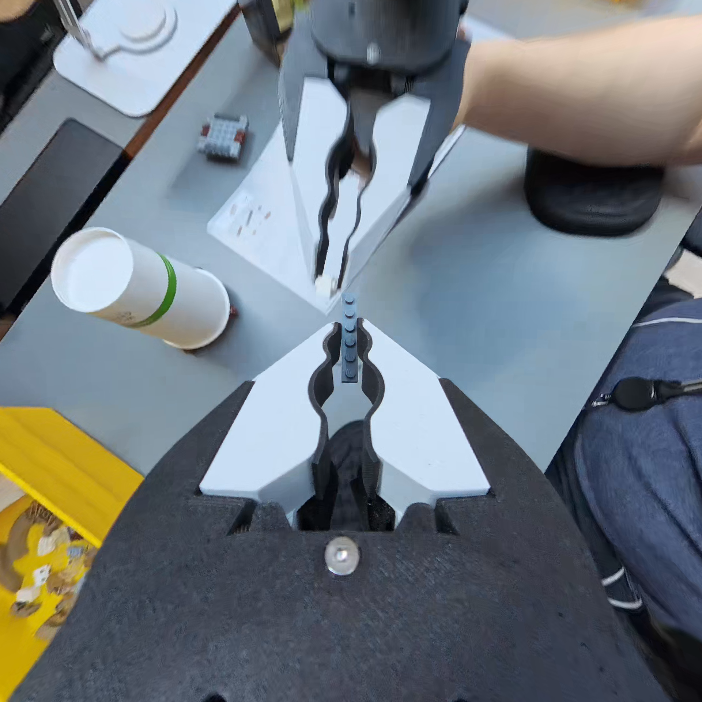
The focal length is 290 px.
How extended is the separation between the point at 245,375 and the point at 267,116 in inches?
12.24

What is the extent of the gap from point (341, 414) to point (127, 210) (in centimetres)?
35.1

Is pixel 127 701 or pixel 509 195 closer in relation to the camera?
pixel 127 701

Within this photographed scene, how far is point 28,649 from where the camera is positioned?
286 mm

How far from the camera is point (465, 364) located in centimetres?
30.4

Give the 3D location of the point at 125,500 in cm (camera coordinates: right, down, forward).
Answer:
(-20.2, 13.4, 26.4)

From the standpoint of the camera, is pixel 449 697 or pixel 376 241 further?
pixel 376 241

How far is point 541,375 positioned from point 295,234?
30.2 cm

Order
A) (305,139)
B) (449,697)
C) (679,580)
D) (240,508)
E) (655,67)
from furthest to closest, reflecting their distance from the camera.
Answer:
(679,580) → (655,67) → (305,139) → (240,508) → (449,697)

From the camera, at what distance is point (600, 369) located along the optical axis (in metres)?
0.294

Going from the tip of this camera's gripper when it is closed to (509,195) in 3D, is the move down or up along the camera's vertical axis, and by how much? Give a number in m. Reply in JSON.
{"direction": "up", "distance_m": 0.155}

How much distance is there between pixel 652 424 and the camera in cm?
25.9

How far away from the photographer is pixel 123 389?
12.89 inches

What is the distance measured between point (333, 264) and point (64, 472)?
1.022ft

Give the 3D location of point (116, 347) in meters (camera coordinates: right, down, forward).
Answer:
(-0.266, -0.004, 0.333)

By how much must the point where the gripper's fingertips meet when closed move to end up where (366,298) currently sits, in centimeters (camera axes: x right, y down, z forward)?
(1.8, -4.2, 16.7)

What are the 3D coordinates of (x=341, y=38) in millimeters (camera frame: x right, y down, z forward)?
(-5, -151, 143)

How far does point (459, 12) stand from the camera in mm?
143

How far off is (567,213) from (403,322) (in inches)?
7.71

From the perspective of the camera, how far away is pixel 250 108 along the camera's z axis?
357mm

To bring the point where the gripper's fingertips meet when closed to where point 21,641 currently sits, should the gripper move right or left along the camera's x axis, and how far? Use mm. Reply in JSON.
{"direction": "left", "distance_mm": 322}

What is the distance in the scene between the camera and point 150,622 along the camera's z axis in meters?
0.043

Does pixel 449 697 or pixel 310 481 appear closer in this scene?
pixel 449 697

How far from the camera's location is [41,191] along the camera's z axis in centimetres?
36.4

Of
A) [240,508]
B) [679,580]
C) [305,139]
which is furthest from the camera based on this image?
[679,580]

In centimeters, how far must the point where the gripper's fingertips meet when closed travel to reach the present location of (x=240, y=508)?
10.5

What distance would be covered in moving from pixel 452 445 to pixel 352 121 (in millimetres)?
173
